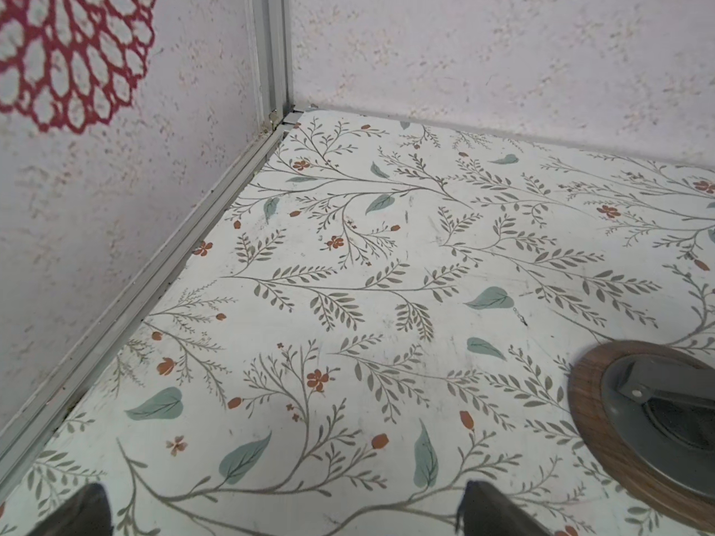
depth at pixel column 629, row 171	38.4 centimetres
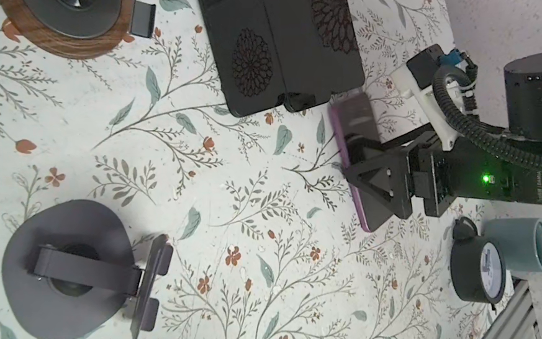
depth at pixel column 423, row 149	40.6 centimetres
